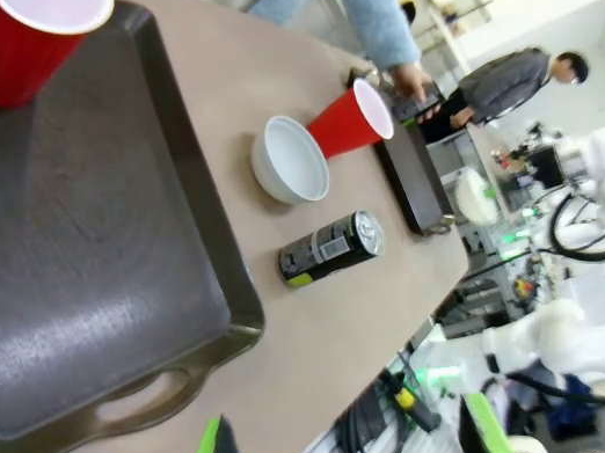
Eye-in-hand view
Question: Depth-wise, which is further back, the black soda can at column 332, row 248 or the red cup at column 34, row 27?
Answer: The black soda can

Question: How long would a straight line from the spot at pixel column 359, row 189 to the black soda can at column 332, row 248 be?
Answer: About 32.5 cm

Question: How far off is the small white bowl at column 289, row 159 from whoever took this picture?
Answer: About 54.8 cm

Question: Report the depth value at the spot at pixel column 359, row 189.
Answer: About 73.0 cm

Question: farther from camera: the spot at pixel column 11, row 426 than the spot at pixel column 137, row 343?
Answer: No

